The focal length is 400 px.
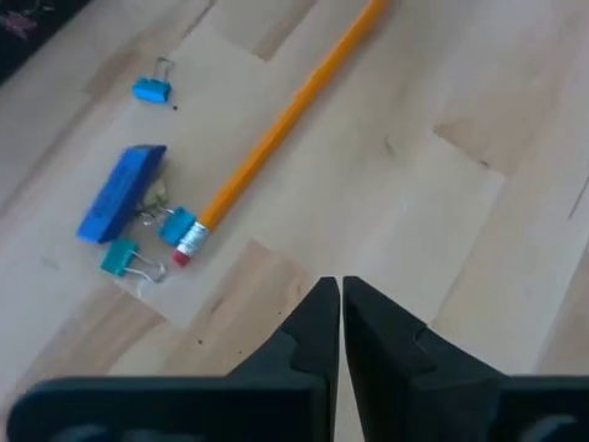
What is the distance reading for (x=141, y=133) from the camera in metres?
0.191

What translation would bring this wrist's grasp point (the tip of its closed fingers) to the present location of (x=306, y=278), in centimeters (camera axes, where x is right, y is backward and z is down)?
(-0.8, -6.6, 0.5)

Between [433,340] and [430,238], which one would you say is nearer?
[433,340]

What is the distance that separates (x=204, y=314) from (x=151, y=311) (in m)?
0.022

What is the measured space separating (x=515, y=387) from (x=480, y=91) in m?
0.203

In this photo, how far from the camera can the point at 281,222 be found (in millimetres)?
181

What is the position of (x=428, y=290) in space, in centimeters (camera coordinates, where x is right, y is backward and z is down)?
(6.0, -17.5, 3.1)

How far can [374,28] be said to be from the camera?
21.1cm

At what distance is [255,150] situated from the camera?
0.187 meters

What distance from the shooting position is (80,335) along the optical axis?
0.544ft

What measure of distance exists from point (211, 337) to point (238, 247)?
40 millimetres

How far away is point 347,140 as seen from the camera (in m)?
0.193

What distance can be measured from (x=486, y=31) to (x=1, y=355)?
0.279m

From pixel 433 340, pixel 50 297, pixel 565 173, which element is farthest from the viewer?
pixel 565 173

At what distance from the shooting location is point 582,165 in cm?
19.4

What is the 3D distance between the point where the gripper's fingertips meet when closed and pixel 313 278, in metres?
0.066

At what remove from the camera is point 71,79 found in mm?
197

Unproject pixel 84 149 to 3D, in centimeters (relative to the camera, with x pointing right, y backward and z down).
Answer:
(-9.9, -18.8, -3.4)

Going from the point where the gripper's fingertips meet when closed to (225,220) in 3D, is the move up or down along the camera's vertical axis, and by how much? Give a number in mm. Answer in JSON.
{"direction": "up", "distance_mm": 20}

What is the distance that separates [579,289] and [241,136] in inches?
6.80

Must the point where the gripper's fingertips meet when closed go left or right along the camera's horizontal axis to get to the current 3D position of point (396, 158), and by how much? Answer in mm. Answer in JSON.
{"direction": "right", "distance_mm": 37}

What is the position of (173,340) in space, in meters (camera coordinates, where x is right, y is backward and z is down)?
(-0.050, -0.166, 0.050)

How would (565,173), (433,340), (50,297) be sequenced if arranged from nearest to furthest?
(433,340), (50,297), (565,173)

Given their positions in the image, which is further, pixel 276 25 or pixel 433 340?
pixel 276 25

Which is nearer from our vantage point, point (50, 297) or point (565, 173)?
point (50, 297)

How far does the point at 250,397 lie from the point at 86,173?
7.08 inches

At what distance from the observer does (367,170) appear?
19.0 cm
